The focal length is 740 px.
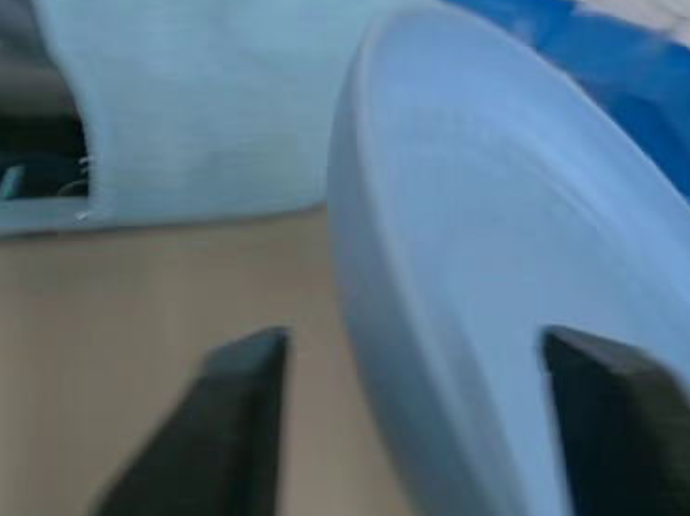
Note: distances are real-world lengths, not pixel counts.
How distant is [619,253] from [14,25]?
0.245 m

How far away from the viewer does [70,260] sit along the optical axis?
0.298 meters

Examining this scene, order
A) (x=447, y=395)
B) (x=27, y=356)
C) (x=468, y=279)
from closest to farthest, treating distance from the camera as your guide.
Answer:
(x=447, y=395), (x=468, y=279), (x=27, y=356)

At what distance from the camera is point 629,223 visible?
24.3 centimetres

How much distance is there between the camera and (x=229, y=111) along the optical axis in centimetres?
33.3

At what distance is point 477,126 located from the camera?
218 mm

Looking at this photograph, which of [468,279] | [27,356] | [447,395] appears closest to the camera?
[447,395]

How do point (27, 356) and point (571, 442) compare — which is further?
point (27, 356)

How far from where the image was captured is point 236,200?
0.327 meters

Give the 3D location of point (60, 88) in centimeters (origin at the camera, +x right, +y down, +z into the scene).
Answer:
(-11.0, -6.5, 29.2)

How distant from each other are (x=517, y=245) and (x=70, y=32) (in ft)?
0.681

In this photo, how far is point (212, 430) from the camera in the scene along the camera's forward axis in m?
0.074

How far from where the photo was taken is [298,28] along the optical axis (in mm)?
375

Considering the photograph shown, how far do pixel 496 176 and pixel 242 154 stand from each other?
14.8 cm

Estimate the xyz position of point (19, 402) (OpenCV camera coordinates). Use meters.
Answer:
(-0.112, 0.050, 0.251)

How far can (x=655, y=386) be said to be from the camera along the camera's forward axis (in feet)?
0.257

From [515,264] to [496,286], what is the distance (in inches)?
0.58

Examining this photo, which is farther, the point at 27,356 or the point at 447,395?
the point at 27,356

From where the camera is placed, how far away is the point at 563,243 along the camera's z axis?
0.219m

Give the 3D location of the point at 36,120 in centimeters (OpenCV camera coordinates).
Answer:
(-11.5, -5.1, 28.1)

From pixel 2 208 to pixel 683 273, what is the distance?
0.238 m

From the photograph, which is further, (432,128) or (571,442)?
(432,128)

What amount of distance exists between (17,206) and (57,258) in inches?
1.29
